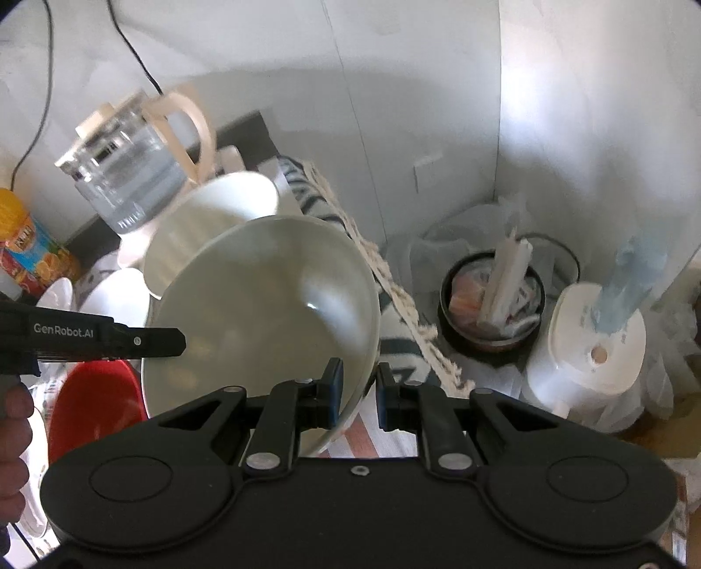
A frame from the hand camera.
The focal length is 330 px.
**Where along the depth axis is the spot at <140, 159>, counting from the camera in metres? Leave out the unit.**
0.297

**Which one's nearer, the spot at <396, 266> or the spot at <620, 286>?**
spot at <620, 286>

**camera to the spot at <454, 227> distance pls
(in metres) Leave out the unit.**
0.853

